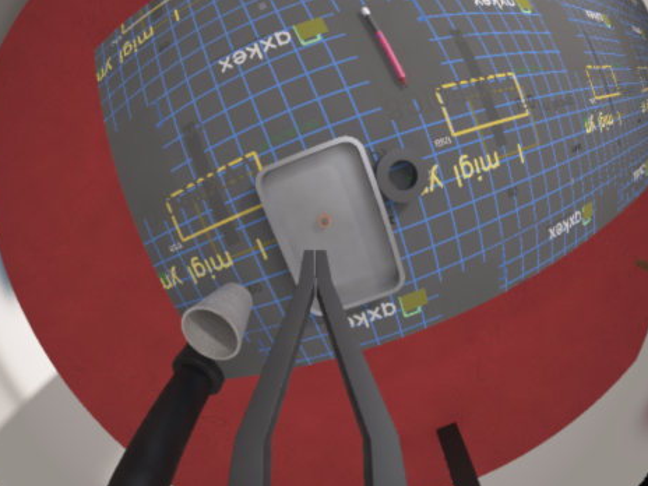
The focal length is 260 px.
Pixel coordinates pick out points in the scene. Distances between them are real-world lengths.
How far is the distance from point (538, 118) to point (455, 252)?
0.747 feet

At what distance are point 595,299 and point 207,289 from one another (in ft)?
9.18

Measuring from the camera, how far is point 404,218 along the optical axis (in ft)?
0.90

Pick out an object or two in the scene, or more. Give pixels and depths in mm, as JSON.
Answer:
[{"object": "cup", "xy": [212, 327], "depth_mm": 276}, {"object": "tray", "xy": [349, 215], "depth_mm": 273}, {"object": "pen", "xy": [384, 45], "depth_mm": 215}]

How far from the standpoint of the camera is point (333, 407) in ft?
5.08

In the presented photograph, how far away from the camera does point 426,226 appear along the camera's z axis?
27.7cm

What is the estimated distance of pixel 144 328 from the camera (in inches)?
56.59

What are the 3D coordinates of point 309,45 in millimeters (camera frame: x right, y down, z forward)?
(-15, -219, 224)

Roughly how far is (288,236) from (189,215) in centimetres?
12.8

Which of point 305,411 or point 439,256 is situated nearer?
point 439,256

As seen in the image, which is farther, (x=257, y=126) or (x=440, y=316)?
(x=440, y=316)

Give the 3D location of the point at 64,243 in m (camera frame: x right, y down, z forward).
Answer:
(-2.078, 0.034, 1.292)

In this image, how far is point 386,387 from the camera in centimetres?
148.3

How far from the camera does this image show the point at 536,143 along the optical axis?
9.46 inches

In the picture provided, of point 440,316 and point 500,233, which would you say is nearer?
point 500,233

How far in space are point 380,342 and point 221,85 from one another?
379mm

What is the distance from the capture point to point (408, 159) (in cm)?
23.9

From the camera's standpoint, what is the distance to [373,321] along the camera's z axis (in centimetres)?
31.2
